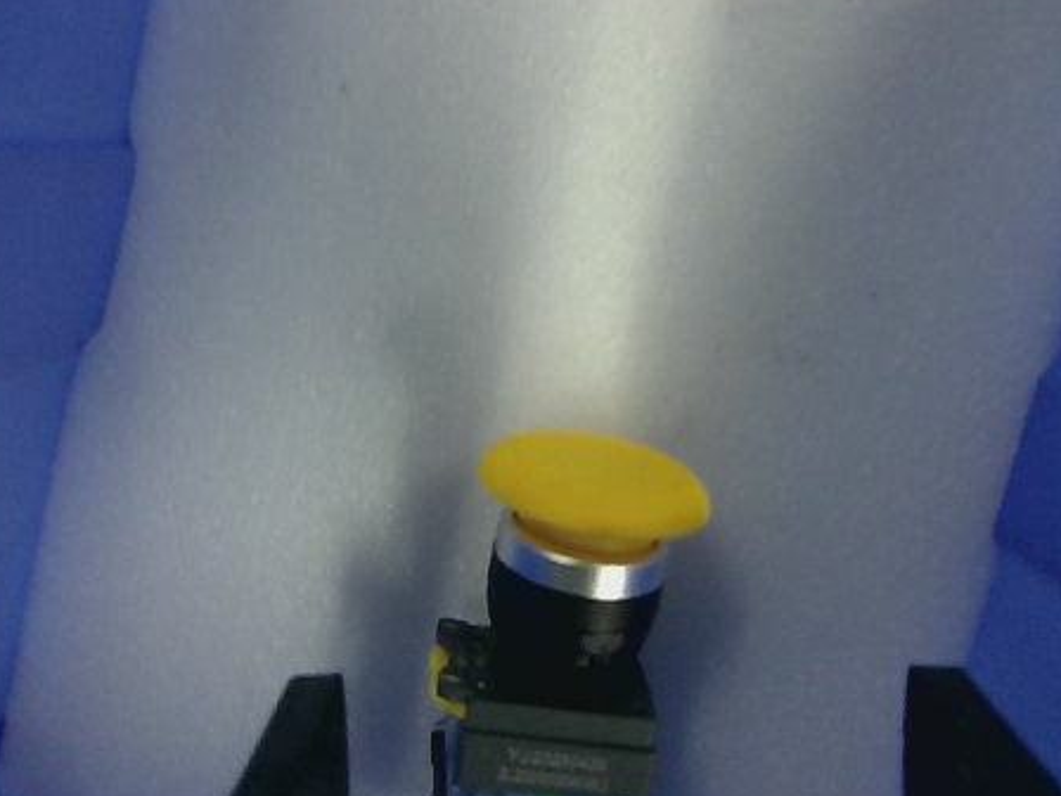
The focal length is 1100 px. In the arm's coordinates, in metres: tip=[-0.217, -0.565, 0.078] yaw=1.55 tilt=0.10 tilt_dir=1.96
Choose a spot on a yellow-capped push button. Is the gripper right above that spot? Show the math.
Yellow-capped push button: pixel (583, 624)
Spot straight below the gripper: (601, 659)
Gap right in the picture ≈ -0.003 m
Gap up in the picture ≈ 0.007 m
Picture right, in the arm's axes = (cos(yaw), sin(yaw)) = (cos(1.55), sin(1.55)) = (0.021, 1.000)
Picture up, in the arm's axes = (-sin(yaw), cos(yaw)) = (-1.000, 0.021)
Move = gap right · picture right + gap up · picture up = -0.003 · (0.021, 1.000) + 0.007 · (-1.000, 0.021) = (-0.007, -0.003) m
Goal = tip + move = (-0.217, -0.565) + (-0.007, -0.003) = (-0.224, -0.568) m
Distance to move = √((-0.007)² + (-0.003)²) = 0.008 m
Lined up (within 0.02 m)? 0.008 < 0.02, so yes
